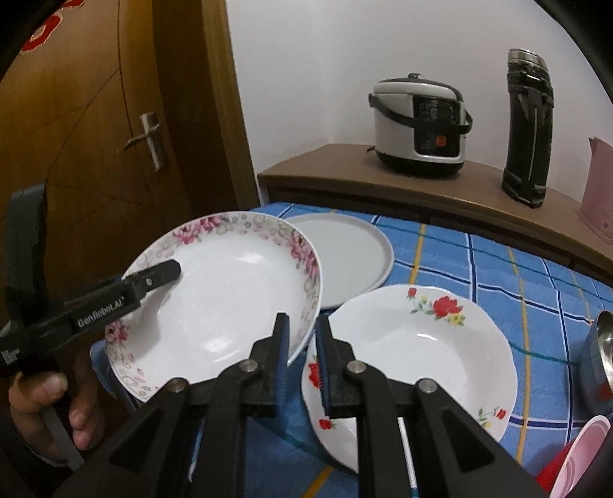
how far the red-flowered bowl located at (417, 356) from the plain grey plate located at (353, 252)
Measure in inches. Just the number.
6.6

Determine the distance from the bench located at (498, 268) to the pink-flowered plate located at (226, 295). Measure in inches. Just the number.
13.3

Quick one: depth of the plain grey plate located at (353, 252) (inches)? Just the number.
12.1

